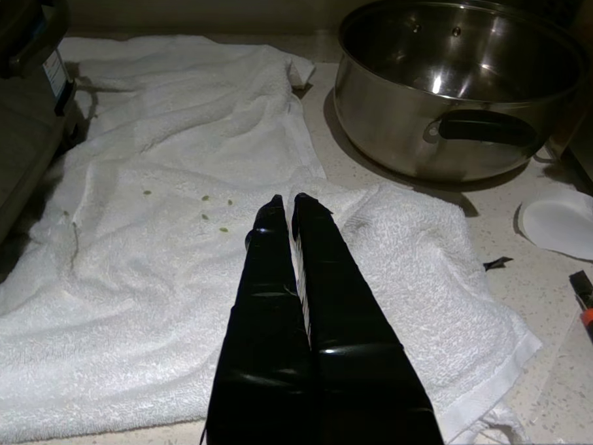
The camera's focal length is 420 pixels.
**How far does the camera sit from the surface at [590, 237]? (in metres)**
~0.424 metres

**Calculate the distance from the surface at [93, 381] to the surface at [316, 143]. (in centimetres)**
~34.7 centimetres

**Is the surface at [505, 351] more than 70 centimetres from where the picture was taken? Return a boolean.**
false

